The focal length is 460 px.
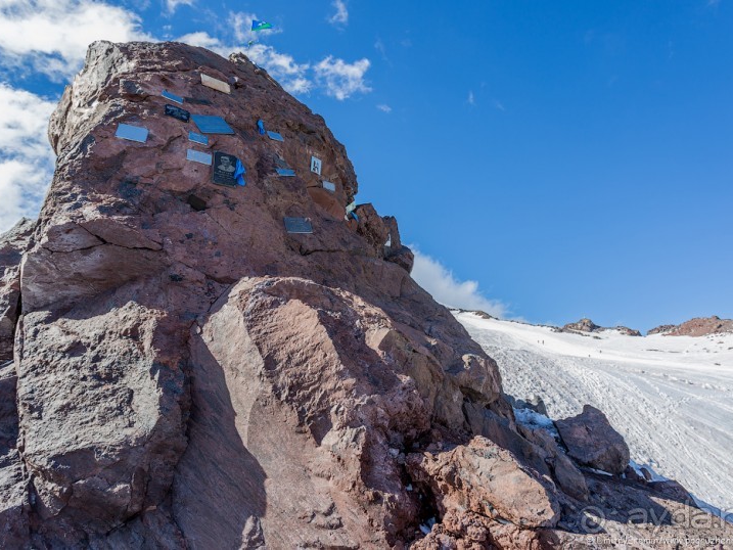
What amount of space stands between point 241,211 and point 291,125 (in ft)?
10.6

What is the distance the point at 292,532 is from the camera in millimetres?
4021

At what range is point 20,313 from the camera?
18.5 feet

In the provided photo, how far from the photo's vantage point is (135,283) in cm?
558

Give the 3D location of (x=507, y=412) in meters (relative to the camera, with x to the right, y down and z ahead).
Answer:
(2.23, 2.18, 7.39)

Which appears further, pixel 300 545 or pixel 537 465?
pixel 537 465

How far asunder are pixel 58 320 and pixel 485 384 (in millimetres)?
5404

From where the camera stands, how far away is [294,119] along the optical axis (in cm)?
933

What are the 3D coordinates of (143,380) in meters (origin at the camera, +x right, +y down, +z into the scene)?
(-2.31, 1.09, 4.70)

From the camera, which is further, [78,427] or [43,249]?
[43,249]

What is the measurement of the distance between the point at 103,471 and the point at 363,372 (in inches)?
102

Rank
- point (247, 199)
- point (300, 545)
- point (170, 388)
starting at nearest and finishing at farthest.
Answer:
point (300, 545)
point (170, 388)
point (247, 199)

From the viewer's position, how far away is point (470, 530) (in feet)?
12.7

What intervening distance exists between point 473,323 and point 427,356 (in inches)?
1320

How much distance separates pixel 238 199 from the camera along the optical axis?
6.86 m

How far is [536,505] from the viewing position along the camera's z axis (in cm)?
376

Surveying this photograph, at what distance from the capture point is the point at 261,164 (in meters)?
7.73

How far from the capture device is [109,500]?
13.4 ft

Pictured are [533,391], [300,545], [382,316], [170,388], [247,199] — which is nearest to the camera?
[300,545]

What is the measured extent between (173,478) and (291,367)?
5.14 feet

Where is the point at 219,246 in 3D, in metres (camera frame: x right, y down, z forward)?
(-1.99, -0.38, 6.18)

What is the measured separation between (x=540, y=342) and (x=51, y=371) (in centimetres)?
3074

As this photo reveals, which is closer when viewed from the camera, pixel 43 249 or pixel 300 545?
pixel 300 545
